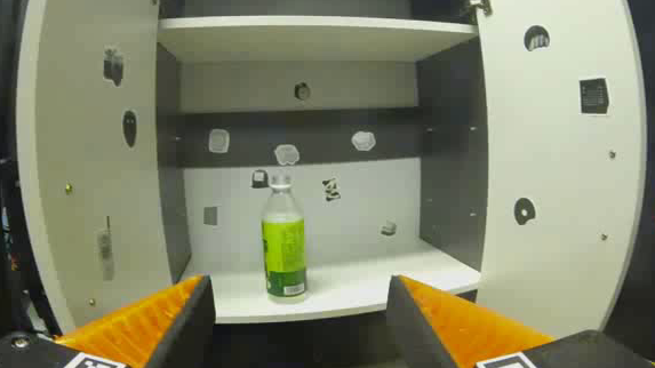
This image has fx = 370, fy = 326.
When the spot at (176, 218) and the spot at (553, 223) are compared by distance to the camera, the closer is the spot at (553, 223).
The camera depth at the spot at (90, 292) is 0.209 meters.
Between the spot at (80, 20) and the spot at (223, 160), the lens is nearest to the spot at (80, 20).
